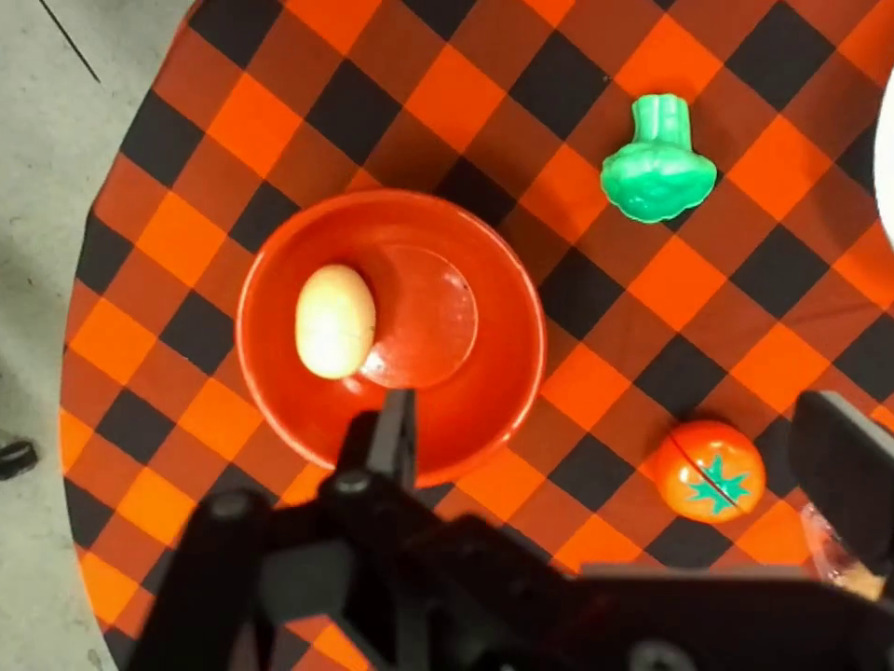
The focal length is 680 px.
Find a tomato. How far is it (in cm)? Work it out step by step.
Location: (711, 471)
Opposite edges: (658, 488), (759, 454)
Size in the image = sqrt((759 - 658)^2 + (488 - 454)^2) = 107 px
True size ≈ 5.7 cm
Depth = focal length * true size / size in the image = 680 * 5.7 / 107 = 36.2 cm
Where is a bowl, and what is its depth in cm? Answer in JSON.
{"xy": [480, 327], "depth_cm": 39.6}
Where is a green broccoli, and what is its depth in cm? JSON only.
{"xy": [660, 171], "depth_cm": 32.2}
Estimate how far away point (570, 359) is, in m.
0.40
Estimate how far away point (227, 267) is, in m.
0.40
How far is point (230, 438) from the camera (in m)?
0.43
